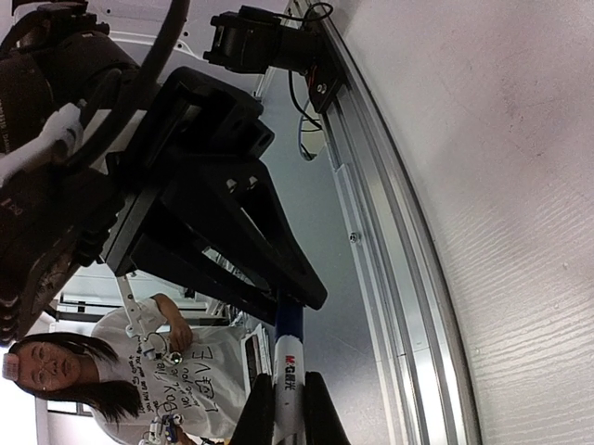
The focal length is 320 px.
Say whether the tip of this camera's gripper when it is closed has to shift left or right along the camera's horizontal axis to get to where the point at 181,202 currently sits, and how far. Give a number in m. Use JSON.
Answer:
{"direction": "left", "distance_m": 0.043}

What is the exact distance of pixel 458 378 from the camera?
0.189m

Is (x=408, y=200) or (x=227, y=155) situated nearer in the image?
(x=227, y=155)

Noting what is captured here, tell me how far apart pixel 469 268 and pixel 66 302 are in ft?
11.419

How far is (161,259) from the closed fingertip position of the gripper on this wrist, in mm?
74

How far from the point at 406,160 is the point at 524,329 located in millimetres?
175

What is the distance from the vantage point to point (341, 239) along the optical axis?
35.8cm

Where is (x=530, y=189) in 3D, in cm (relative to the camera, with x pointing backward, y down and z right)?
(-15.9, -2.2, 14.8)

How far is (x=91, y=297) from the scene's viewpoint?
2.570m

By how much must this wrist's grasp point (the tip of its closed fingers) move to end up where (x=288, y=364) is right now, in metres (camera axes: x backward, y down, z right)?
(-0.005, -0.005, -0.003)

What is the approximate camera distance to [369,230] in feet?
0.999

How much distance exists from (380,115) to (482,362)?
25.1 centimetres

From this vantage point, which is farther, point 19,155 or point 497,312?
point 497,312

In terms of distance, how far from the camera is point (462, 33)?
7.96 inches

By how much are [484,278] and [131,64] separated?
0.256 meters

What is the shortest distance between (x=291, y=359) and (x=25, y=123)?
156mm

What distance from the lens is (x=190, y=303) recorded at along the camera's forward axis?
3.094 feet

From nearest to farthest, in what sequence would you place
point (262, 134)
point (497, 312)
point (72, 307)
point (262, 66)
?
point (262, 134)
point (497, 312)
point (262, 66)
point (72, 307)

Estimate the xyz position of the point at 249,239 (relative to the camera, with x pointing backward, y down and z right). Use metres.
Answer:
(-0.121, 0.006, -0.016)

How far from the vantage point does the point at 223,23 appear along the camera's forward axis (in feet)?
1.076

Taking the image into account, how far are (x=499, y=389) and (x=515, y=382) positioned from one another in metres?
0.014

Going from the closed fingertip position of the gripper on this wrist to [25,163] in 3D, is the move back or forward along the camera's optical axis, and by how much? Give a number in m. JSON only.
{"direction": "back", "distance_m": 0.033}

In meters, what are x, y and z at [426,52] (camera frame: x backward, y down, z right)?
(-0.243, -0.156, 0.123)

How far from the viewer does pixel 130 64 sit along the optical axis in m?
0.145

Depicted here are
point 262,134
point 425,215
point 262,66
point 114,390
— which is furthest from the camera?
point 114,390

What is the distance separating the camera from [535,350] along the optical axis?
14.4cm

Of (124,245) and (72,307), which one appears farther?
(72,307)
